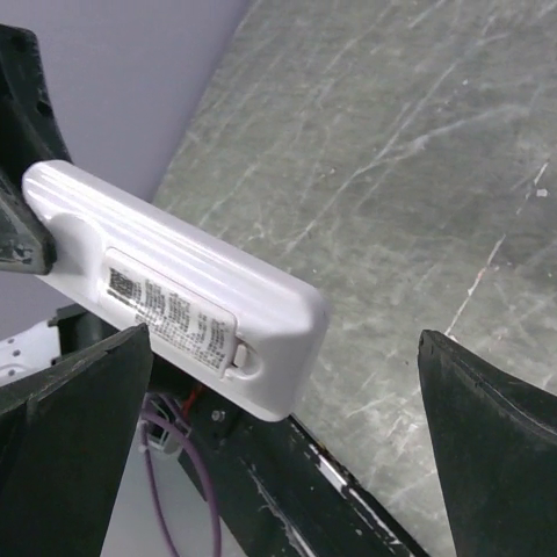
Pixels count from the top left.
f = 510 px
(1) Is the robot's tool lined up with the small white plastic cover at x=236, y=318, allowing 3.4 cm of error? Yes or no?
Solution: yes
